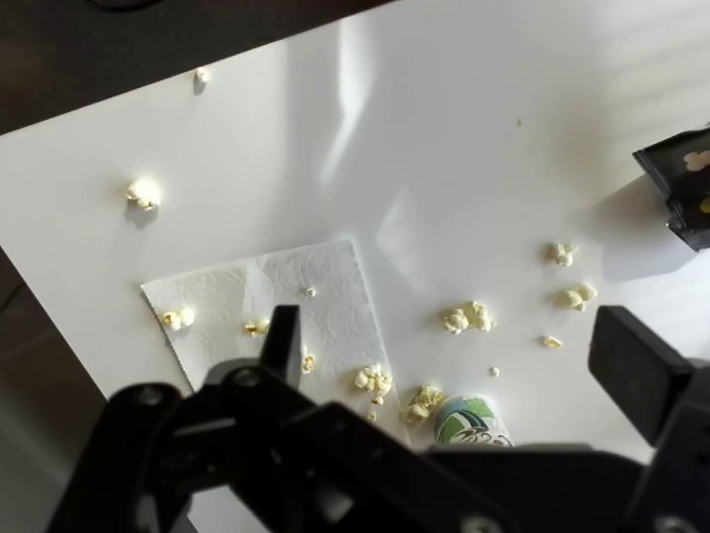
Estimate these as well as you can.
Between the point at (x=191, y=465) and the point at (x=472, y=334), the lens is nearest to the point at (x=191, y=465).
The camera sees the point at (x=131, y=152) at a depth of 39 cm.
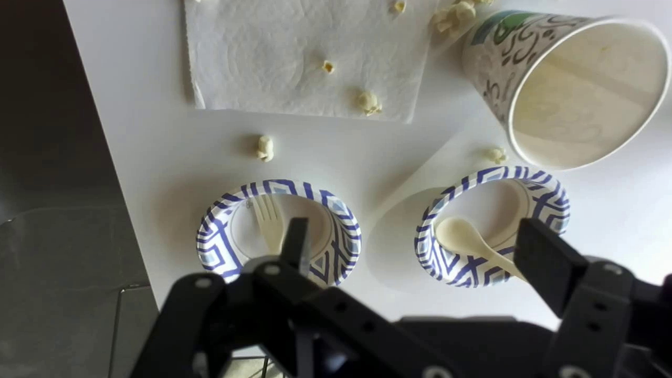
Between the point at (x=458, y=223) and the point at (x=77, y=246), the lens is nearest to the point at (x=458, y=223).
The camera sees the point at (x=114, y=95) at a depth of 30 cm.
